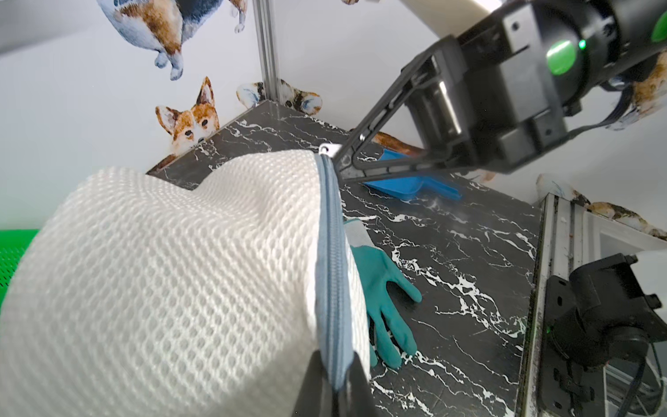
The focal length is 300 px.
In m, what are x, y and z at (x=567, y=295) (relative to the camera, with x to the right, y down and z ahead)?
(0.365, 0.127, 0.463)

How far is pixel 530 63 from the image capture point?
13.9 cm

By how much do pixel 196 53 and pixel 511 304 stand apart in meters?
0.741

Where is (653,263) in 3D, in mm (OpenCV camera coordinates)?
(347, 56, 319)

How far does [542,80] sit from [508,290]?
0.422 meters

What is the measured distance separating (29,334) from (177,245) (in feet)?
0.158

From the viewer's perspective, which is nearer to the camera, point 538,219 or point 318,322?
point 318,322

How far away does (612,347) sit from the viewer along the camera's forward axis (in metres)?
0.338

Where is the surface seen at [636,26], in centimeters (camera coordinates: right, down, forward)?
(16.7, -9.4, 15.8)

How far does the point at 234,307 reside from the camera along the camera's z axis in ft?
0.314

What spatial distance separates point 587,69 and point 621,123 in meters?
0.482

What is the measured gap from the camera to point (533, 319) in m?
0.448

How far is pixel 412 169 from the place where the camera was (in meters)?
0.183

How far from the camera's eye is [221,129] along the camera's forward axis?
2.436 feet

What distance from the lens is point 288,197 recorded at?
11.0 cm

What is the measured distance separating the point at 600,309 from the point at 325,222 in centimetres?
40.4

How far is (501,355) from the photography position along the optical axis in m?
0.413

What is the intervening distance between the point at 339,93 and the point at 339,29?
14.4 centimetres

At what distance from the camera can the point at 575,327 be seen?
38.1 centimetres

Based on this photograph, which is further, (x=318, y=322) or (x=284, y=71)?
(x=284, y=71)

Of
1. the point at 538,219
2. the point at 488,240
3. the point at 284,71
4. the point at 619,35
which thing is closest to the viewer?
the point at 619,35

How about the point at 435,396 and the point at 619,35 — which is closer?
the point at 619,35

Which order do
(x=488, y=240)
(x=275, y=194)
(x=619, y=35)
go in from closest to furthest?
(x=275, y=194), (x=619, y=35), (x=488, y=240)
